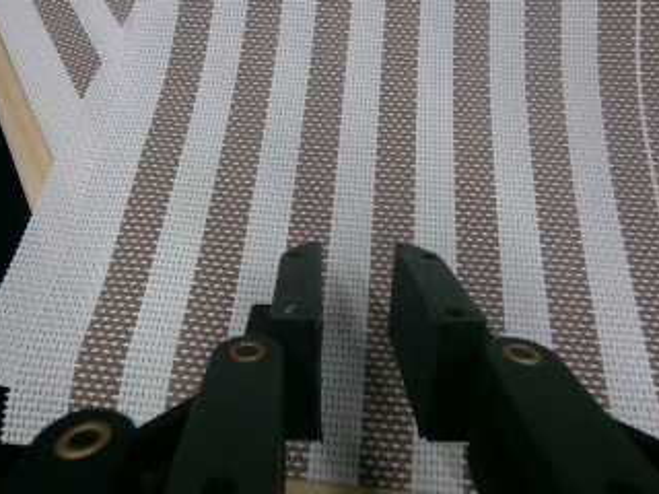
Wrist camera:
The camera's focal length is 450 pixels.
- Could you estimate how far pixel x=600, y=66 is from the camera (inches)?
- It's roughly 6.5 inches from the lens.
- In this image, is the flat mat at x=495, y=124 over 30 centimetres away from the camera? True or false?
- False
